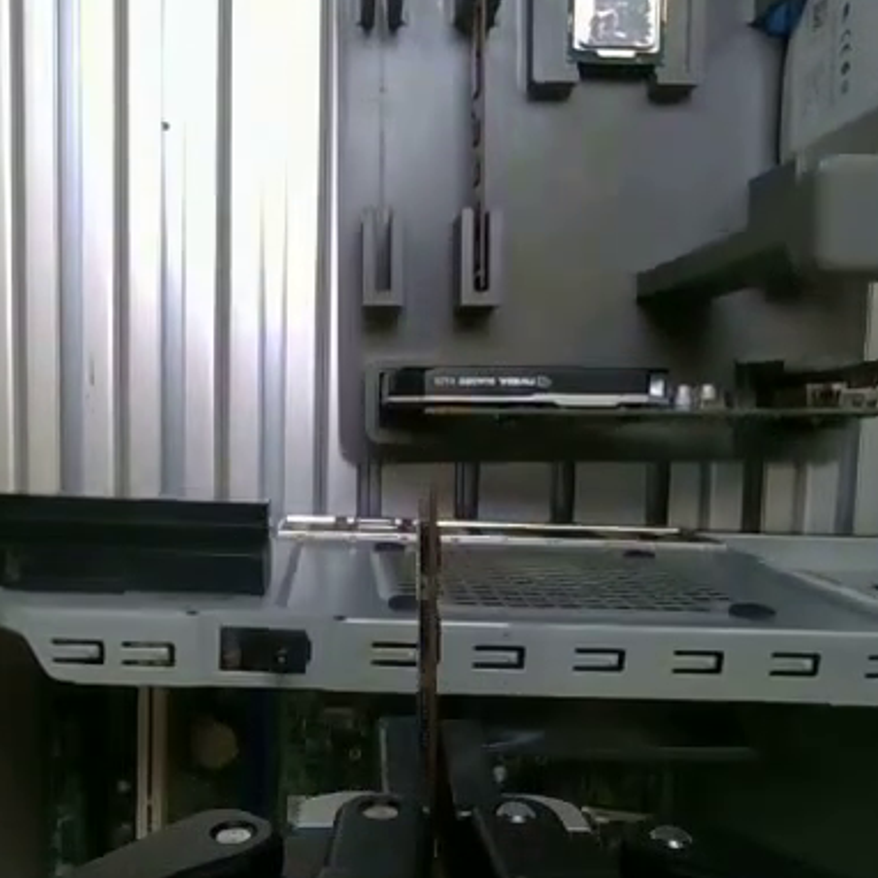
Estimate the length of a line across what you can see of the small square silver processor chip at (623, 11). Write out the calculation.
Physical size: about 3.4 cm
Opposite edges: (571, 11), (663, 11)
Apparent size = 663 - 571 = 92 px
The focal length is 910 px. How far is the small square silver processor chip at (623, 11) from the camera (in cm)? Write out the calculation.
Distance from the camera = focal length * physical size / apparent size = 910 * 3.4 / 92 = 33.6 cm
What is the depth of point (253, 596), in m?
0.21
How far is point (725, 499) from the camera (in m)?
0.37
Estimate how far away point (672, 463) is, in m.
0.37
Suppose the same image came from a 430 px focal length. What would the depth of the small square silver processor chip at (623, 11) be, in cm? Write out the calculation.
Distance from the camera = focal length * physical size / apparent size = 430 * 3.4 / 92 = 15.9 cm
